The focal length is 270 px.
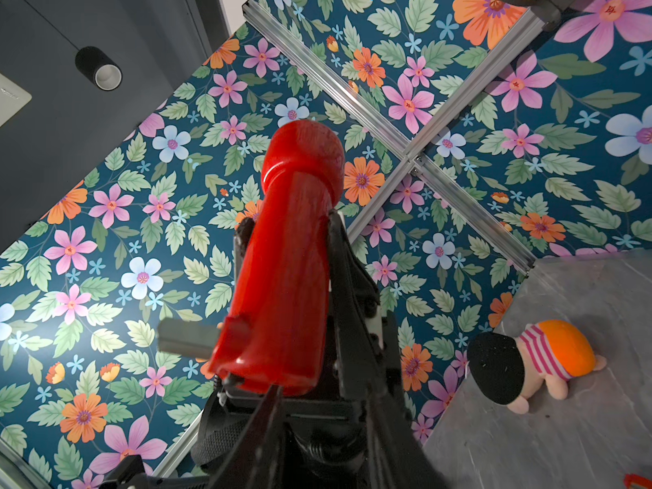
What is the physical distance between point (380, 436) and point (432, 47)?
0.54 metres

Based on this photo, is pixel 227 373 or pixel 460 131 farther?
pixel 460 131

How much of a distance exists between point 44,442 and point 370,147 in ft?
3.00

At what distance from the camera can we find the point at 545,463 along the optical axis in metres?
0.39

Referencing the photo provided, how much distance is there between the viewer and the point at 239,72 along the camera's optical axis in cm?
66.0

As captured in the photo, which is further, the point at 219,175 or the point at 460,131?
the point at 219,175

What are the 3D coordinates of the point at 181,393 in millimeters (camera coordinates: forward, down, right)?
(582, 296, -310)

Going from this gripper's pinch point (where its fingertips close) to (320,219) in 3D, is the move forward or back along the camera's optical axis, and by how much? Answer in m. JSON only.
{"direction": "forward", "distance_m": 0.030}

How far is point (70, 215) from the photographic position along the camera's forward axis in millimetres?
581

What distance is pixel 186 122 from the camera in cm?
63.2

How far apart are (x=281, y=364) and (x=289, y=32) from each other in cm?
76.4

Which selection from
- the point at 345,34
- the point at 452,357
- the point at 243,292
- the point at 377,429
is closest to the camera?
the point at 377,429

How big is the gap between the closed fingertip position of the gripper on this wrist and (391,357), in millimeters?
82

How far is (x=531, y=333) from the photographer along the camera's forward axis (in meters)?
0.45

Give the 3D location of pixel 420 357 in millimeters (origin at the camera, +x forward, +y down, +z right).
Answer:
(661, 248, 223)

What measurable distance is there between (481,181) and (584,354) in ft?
1.14

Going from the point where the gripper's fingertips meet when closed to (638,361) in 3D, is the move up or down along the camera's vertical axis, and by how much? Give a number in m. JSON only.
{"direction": "down", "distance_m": 0.098}

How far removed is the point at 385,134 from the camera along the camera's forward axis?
66.1cm

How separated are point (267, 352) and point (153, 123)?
0.72 m

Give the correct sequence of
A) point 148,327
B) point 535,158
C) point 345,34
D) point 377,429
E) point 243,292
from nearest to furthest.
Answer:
point 377,429
point 243,292
point 535,158
point 345,34
point 148,327

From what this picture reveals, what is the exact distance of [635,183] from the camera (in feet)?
1.35

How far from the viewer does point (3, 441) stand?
535mm

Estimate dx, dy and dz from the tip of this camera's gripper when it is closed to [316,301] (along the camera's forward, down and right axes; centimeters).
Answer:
(0.9, -2.8, -0.2)

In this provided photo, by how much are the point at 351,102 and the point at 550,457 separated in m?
0.70

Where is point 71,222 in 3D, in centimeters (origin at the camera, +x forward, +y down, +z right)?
(58.1, -4.5, -55.5)

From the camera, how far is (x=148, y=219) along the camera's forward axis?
603 millimetres

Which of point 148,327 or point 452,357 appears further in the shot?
point 452,357
